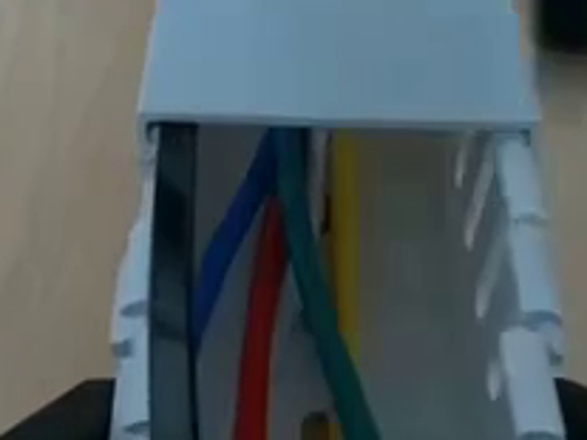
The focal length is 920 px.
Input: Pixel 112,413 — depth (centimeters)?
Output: 9.3 centimeters
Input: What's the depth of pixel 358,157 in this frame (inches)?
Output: 6.5 inches
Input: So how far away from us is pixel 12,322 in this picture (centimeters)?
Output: 14.6 centimeters
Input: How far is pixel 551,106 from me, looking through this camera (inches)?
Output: 7.7 inches
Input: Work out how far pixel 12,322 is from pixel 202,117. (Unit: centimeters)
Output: 5.6 centimeters
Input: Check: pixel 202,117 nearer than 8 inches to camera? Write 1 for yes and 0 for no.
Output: 1
